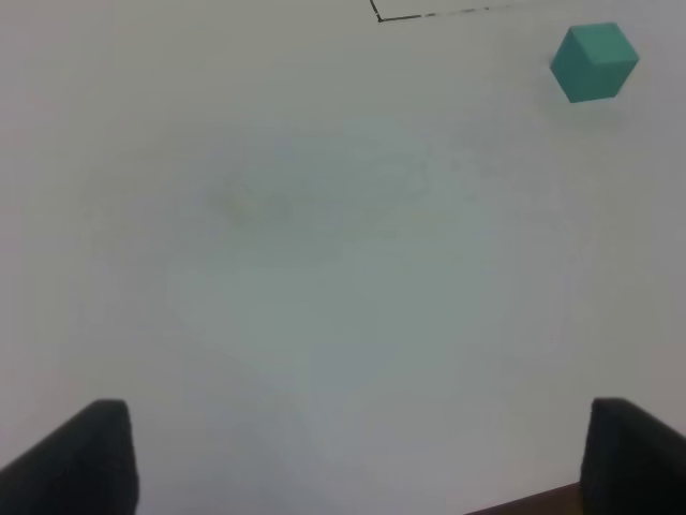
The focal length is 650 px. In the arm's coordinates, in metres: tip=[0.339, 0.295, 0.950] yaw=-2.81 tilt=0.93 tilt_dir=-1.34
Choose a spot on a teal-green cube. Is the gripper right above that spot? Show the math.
Teal-green cube: at (596, 58)
Spot straight below the gripper: below the image
Offset right in the image ≈ 0.200 m
Offset up in the image ≈ 0.322 m
Image right, in the arm's axes = (cos(yaw), sin(yaw)) = (cos(-2.81), sin(-2.81)) = (-0.946, -0.326)
Image up, in the arm's axes = (-sin(yaw), cos(yaw)) = (0.326, -0.946)
Move = offset right × image right + offset up × image up = 0.200 × (-0.946, -0.326) + 0.322 × (0.326, -0.946) = (-0.084, -0.370) m
Target = tip + move = (0.339, 0.295) + (-0.084, -0.370) = (0.255, -0.075) m
Length of the move = √((-0.084)² + (-0.370)²) = 0.379 m
Lined up (within 0.02 m)? 0.379 ≥ 0.02, so no
